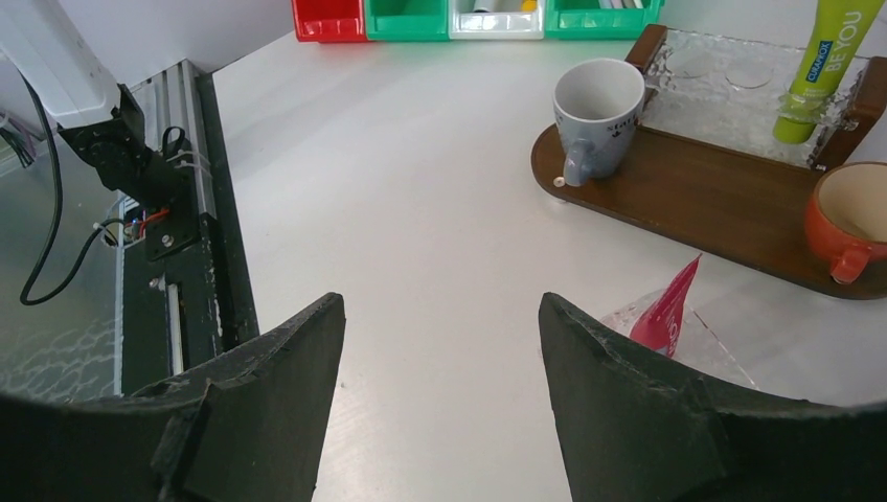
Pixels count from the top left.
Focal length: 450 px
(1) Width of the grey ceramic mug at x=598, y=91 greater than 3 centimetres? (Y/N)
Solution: Y.
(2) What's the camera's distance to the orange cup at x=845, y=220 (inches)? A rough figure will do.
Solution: 12 inches.
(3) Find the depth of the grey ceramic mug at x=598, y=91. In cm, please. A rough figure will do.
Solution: 37 centimetres.
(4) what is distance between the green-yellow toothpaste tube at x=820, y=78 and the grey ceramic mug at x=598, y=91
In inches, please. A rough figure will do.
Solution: 6 inches.
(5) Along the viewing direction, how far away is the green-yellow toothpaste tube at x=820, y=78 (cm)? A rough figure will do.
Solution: 34 centimetres.
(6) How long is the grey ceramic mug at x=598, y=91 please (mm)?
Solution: 99 millimetres.
